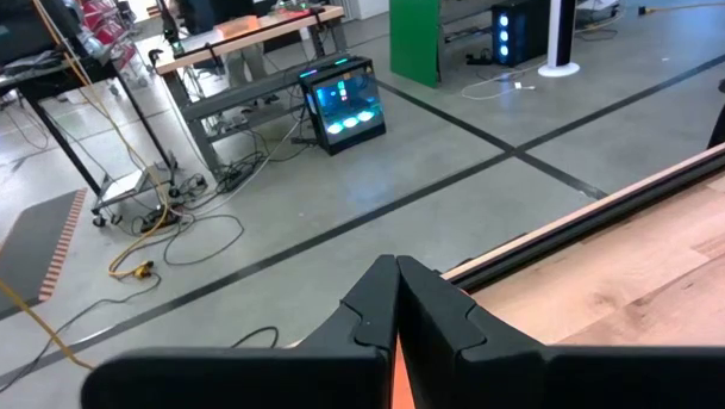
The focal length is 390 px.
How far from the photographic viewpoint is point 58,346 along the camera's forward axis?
1.718 m

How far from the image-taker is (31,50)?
214.5cm

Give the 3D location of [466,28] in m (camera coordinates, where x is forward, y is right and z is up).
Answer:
(3.928, 1.049, 1.788)

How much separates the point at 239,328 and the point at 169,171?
1.713 metres

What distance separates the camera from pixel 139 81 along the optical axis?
9.660ft

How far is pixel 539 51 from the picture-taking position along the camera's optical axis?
332.8cm

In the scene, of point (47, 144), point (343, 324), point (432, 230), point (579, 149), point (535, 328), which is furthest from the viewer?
point (47, 144)

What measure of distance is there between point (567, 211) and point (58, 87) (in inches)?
114.15

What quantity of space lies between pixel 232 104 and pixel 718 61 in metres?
3.299

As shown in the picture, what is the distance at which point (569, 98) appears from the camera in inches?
104.40

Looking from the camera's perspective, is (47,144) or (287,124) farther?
(47,144)

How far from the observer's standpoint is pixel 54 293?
2092 mm

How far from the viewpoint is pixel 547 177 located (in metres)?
1.999

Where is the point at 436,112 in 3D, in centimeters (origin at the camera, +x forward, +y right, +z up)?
(293.7, 55.8, 69.4)

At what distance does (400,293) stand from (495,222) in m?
1.824

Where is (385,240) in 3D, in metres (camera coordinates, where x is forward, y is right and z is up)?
(1.879, 0.109, -0.174)

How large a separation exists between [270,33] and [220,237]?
1300 millimetres

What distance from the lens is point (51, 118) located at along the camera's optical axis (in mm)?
2472

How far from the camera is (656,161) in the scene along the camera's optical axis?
1.919 metres

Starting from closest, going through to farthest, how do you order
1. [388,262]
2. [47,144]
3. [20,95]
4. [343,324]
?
1. [343,324]
2. [388,262]
3. [20,95]
4. [47,144]

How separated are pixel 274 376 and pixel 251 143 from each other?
127.35 inches

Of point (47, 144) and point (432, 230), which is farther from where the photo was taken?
point (47, 144)

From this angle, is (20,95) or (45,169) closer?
(20,95)
